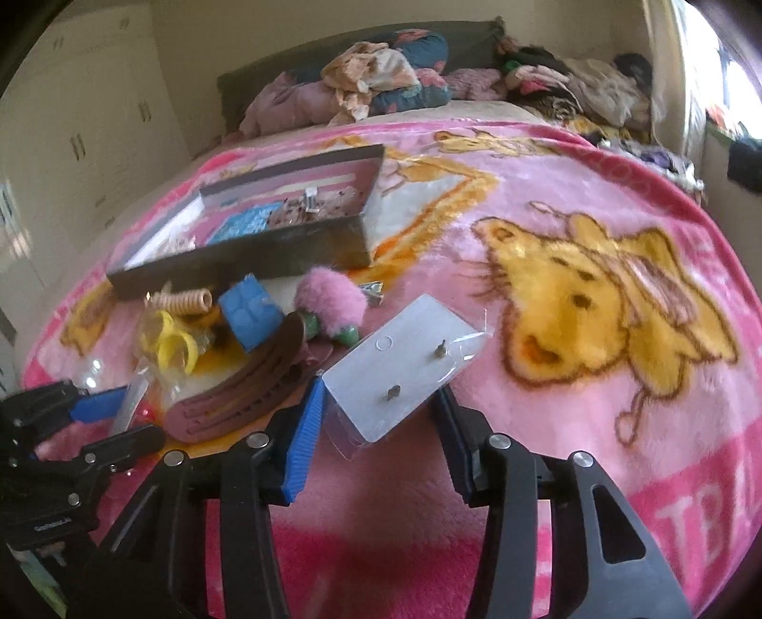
**Scanning sideways across the image, starting from which edge, right or left, would the blue block at (252,314) turn up sooner?**
left

**To approach the blue block at (252,314), should a gripper at the image's centre head left or right in the picture?**
left

